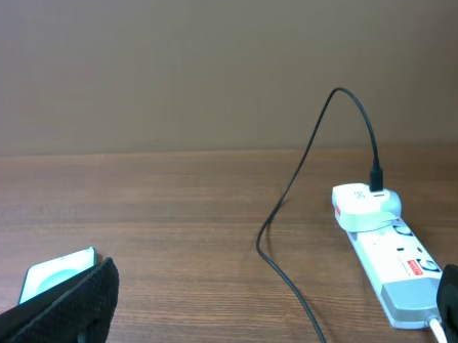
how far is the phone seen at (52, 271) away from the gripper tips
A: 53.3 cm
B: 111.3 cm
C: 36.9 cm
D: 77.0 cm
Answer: C
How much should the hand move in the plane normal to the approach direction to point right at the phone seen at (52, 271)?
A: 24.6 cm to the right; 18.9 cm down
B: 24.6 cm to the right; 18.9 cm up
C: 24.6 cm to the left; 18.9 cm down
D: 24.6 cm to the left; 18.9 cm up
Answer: C
